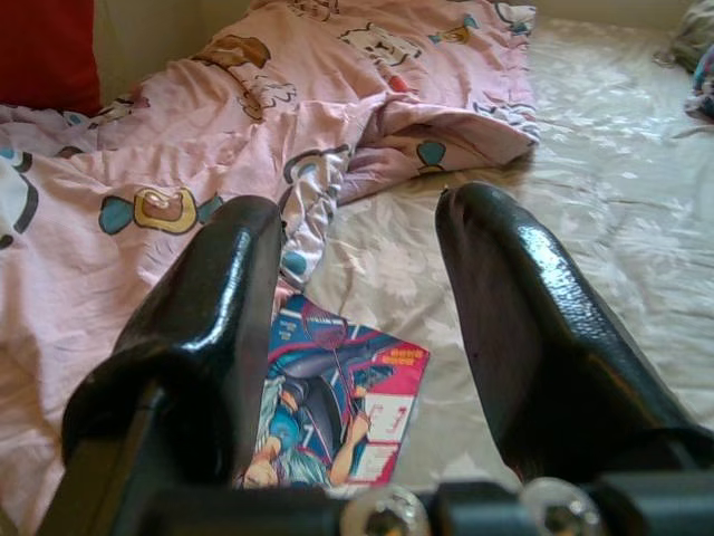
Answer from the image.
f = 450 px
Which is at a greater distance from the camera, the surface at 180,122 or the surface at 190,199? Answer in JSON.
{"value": "surface at 180,122"}
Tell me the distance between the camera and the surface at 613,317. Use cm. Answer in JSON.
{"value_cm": 6.3}
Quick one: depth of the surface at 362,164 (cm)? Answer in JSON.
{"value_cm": 60.6}
